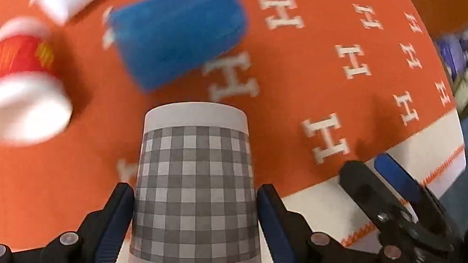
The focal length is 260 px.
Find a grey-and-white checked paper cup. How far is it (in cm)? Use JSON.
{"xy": [195, 203], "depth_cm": 10.0}
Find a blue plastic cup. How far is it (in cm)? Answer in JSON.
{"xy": [178, 34], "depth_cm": 17.8}
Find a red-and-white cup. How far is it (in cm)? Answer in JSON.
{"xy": [22, 81], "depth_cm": 13.9}
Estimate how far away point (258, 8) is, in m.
0.272
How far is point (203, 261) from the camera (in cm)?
9.0
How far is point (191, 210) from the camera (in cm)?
9.9
